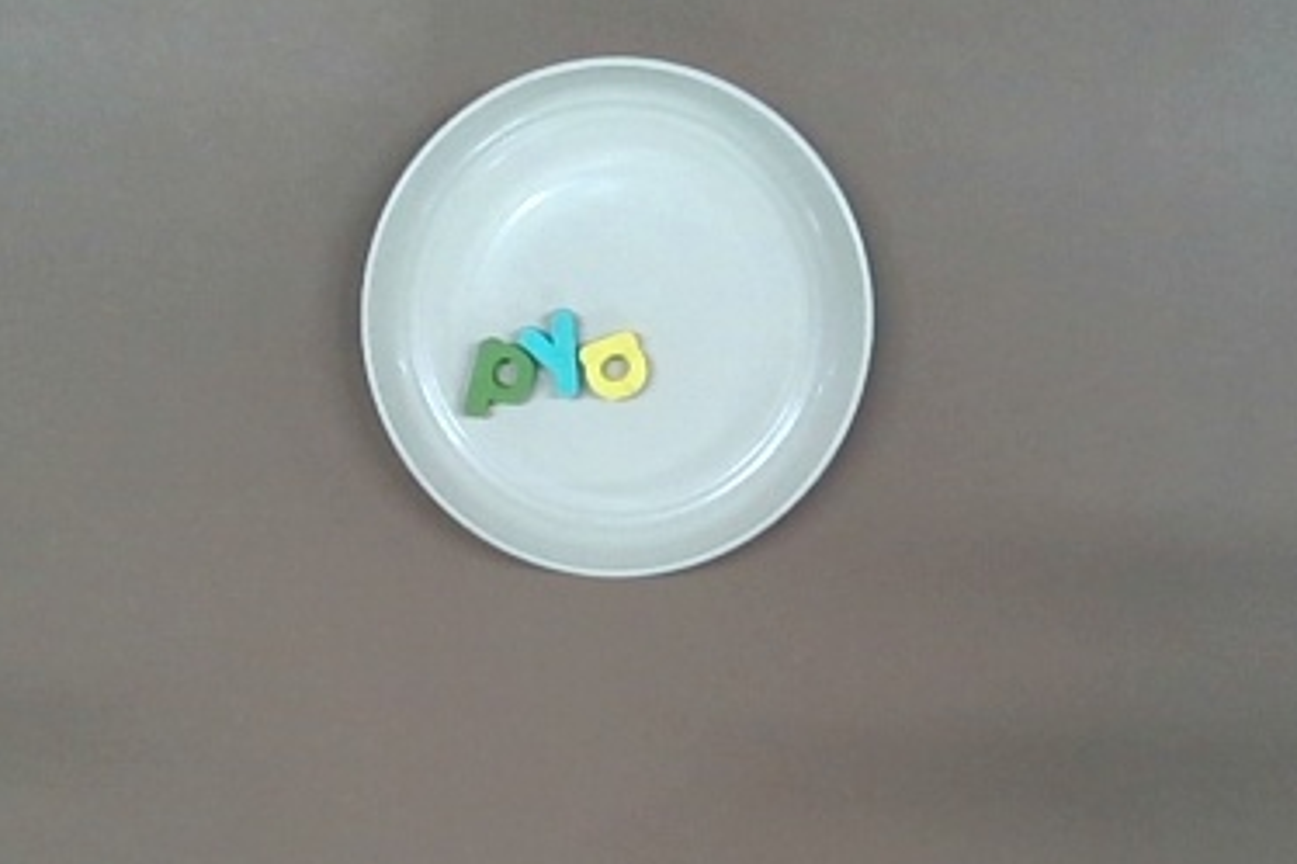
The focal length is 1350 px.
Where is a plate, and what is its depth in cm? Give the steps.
Position in the image: (612, 199)
Edge pixels: (617, 60), (617, 574)
Size in pixels = 574 - 60 = 514 px
Physical size ≈ 19.7 cm
Distance = focal length * physical size / size in pixels = 1350 * 19.7 / 514 = 51.7 cm
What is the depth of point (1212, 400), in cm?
54.9
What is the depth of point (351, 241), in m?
0.535
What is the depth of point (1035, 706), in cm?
58.8
